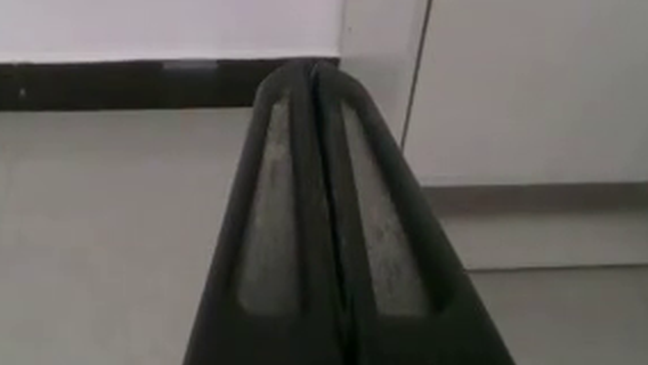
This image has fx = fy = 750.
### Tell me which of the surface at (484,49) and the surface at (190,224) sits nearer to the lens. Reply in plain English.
Looking at the surface at (484,49) and the surface at (190,224), what sits nearer the lens is the surface at (484,49).

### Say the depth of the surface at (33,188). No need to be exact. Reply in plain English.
Seen from the camera, the surface at (33,188) lies at a depth of 77 cm.

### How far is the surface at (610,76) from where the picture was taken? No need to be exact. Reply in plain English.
The surface at (610,76) appears at a camera distance of 59 cm.

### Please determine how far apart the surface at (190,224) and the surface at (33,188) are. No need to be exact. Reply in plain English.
In the real scene, the surface at (190,224) and the surface at (33,188) are separated by 18 cm, point to point.

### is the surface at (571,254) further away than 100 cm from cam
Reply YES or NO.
NO.

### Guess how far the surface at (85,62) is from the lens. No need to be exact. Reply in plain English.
The surface at (85,62) is at a depth of 80 cm.

